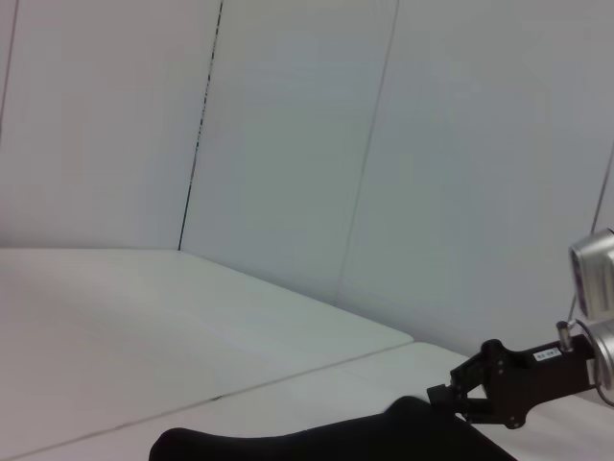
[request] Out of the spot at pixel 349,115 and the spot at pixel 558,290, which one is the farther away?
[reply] The spot at pixel 349,115
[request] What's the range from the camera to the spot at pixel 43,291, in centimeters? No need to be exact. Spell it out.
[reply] Seventy-five centimetres
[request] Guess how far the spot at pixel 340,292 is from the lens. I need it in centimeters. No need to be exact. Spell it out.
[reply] One hundred two centimetres
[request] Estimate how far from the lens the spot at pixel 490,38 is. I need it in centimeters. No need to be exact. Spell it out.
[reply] Eighty-seven centimetres
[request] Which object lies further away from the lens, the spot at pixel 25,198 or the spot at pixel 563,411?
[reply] The spot at pixel 25,198
